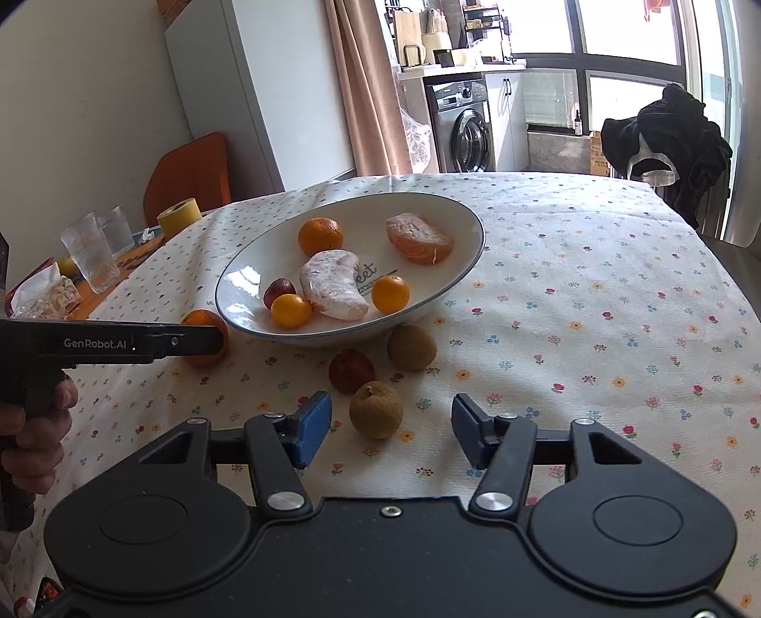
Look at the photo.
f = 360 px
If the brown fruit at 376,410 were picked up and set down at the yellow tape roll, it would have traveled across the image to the left.
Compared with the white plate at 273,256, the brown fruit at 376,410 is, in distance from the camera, closer.
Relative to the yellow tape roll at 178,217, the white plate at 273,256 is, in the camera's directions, 10.4in right, 4.5in down and 8.3in back.
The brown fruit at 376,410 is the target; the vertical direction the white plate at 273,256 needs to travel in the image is down.
